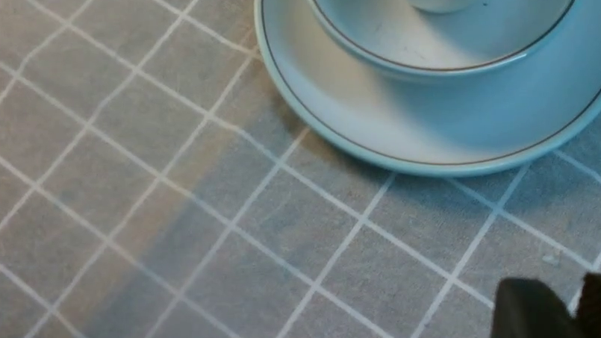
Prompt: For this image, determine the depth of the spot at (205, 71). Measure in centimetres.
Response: 35.1 cm.

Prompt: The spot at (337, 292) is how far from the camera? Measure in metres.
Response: 0.309 m.

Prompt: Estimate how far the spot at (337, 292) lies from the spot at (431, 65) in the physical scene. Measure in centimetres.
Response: 11.5 cm.

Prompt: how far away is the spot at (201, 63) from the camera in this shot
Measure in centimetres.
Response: 35.3 cm.

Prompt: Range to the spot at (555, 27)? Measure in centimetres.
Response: 28.4 cm.

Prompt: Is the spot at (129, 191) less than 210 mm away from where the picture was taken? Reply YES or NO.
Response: NO.

